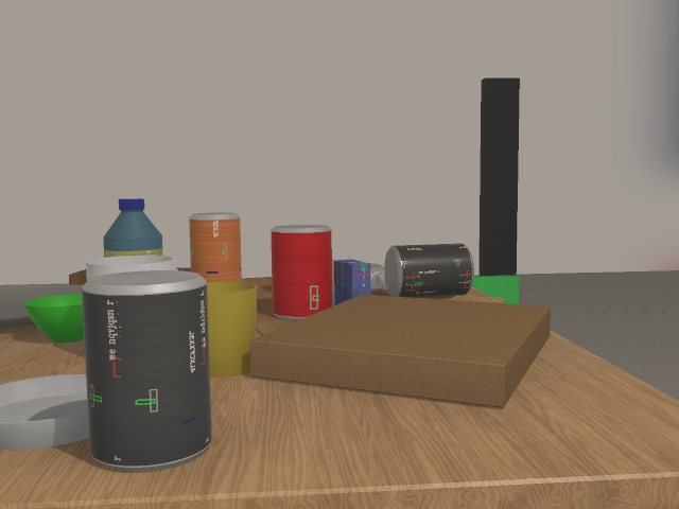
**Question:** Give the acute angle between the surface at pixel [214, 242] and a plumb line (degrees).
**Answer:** 0

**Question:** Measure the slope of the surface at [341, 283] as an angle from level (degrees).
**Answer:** 90

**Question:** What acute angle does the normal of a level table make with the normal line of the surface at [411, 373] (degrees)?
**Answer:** 90

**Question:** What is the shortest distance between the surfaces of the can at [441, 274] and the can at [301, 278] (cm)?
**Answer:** 11

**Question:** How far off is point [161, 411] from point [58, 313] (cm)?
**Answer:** 36

